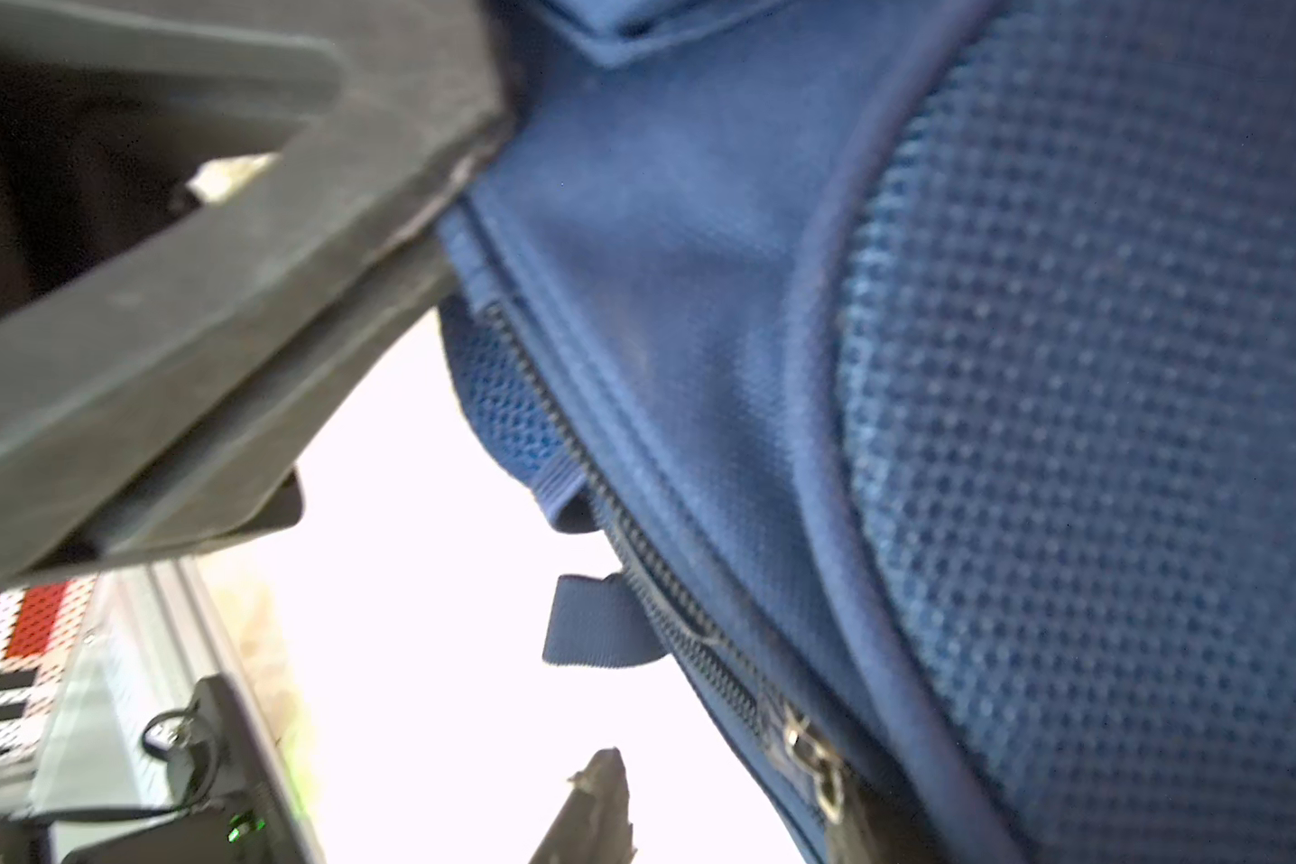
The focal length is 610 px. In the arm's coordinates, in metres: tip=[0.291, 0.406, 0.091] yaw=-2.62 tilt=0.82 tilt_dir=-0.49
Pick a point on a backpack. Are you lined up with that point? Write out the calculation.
Backpack: pixel (1163, 387)
Where the gripper would land if it went straight down: (869, 715)
Gap right in the image ≈ 0.061 m
Gap up in the image ≈ 0.048 m
Image right, in the arm's axes = (cos(yaw), sin(yaw)) = (cos(-2.62), sin(-2.62)) = (-0.867, -0.498)
Image up, in the arm's axes = (-sin(yaw), cos(yaw)) = (0.498, -0.867)
Move = gap right * image right + gap up * image up = 0.061 * (-0.867, -0.498) + 0.048 * (0.498, -0.867) = (-0.029, -0.072) m
Target = tip + move = (0.291, 0.406) + (-0.029, -0.072) = (0.262, 0.334) m
Length of the move = sqrt((-0.029)^2 + (-0.072)^2) = 0.078 m
Lined up (within 0.02 m)? 0.078 >= 0.02, so no
